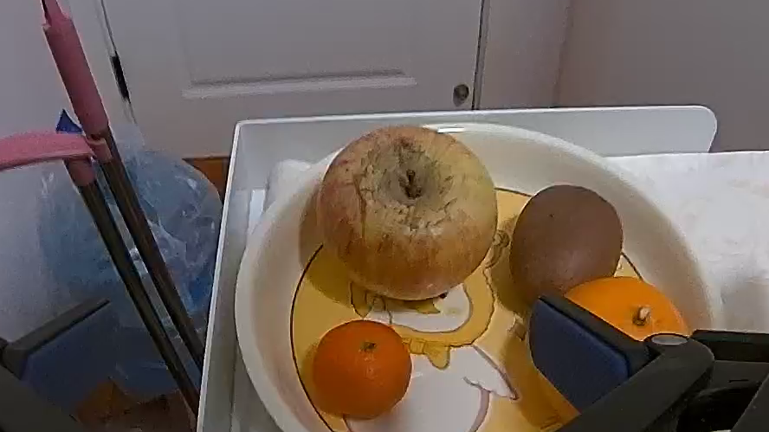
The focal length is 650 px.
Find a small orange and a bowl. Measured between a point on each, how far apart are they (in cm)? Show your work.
Small orange: at (358, 366), depth: about 21.9 cm
Bowl: at (296, 292), depth: about 27.5 cm
Offset across the image: about 2.9 cm
Depth offset = 27.5 - 21.9 = 5.6 cm
Total distance = sqrt(offset across the image^2 + depth offset^2) = sqrt(2.9^2 + 5.6^2) = 6.3 cm
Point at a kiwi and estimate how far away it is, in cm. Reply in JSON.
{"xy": [565, 241], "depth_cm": 25.3}
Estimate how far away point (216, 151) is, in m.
1.480
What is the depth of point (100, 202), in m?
0.493
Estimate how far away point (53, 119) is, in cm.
113.5
